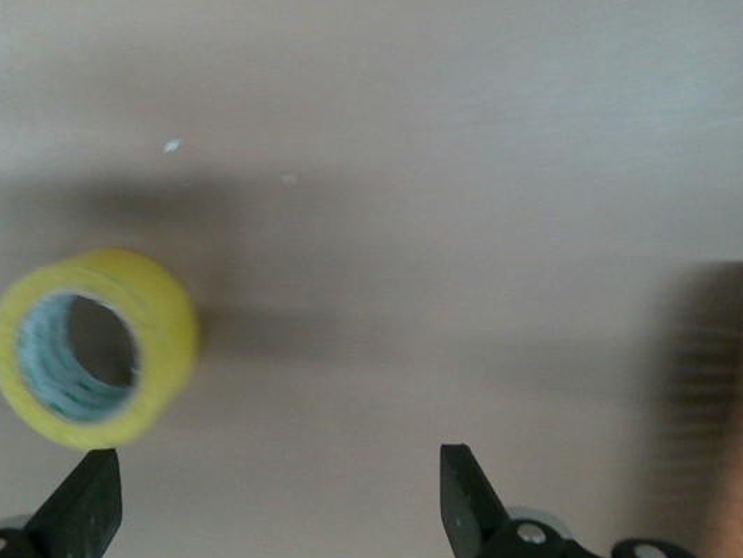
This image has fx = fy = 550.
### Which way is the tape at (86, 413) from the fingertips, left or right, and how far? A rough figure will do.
5 inches left or so.

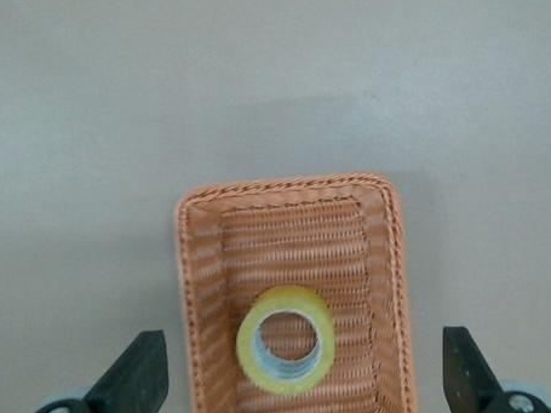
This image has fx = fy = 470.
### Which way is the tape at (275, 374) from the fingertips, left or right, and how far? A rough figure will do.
2 inches left or so.

